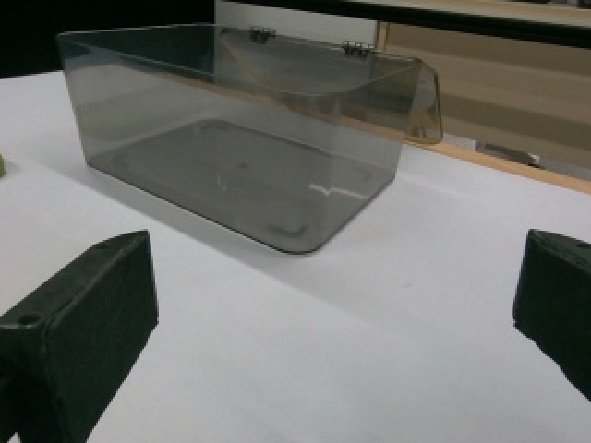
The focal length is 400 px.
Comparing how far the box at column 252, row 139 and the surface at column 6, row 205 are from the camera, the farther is the surface at column 6, row 205.
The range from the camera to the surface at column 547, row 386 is 173 millimeters.
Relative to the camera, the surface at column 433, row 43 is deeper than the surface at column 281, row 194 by 1067 millimeters.
